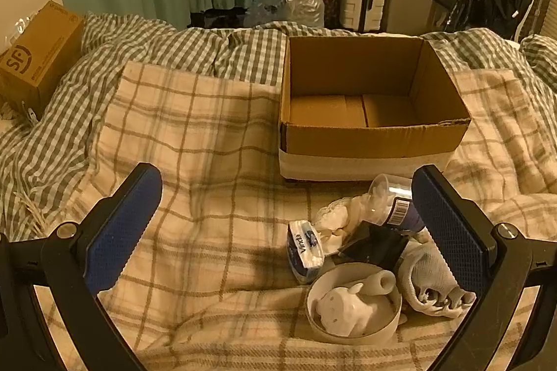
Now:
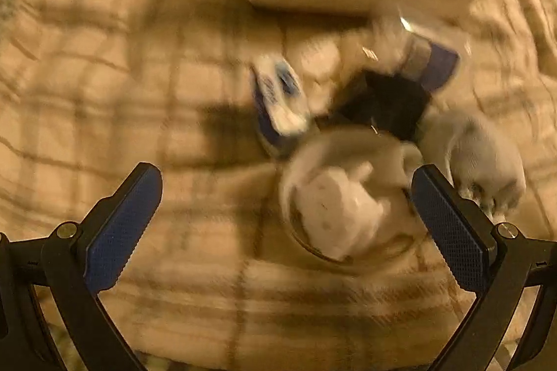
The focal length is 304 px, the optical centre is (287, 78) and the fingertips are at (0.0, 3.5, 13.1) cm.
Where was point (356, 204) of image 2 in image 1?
[353, 307]
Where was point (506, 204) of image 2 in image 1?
[461, 300]
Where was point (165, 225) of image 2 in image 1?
[228, 324]
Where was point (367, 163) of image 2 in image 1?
[360, 282]
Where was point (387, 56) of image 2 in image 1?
[379, 212]
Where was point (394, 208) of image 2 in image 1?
[379, 308]
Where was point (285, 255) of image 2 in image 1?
[309, 339]
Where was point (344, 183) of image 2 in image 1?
[345, 294]
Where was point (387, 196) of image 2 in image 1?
[374, 302]
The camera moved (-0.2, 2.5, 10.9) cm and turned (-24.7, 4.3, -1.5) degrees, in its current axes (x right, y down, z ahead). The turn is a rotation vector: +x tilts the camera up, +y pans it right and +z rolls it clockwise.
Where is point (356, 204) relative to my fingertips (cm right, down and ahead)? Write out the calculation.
In image 1: (353, 307)
Lens distortion: too large to triangulate
Estimated depth ≈ 13.4 cm
Right of the camera ≈ 3.3 cm
Down from the camera ≈ 6.1 cm
From the fingertips = (right, down, depth) − fingertips = (3.3, 6.1, 13.4) − (0.0, 3.5, 13.1) = (3.3, 2.6, 0.3) cm
Between the fingers? no
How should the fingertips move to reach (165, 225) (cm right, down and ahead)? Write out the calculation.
In image 1: (228, 324)
Lens distortion: too large to triangulate
Estimated depth ≈ 15.6 cm
Right of the camera ≈ -7.3 cm
Down from the camera ≈ 8.8 cm
From the fingertips = (right, down, depth) − fingertips = (-7.3, 8.8, 15.6) − (0.0, 3.5, 13.1) = (-7.3, 5.3, 2.5) cm
Between the fingers? no
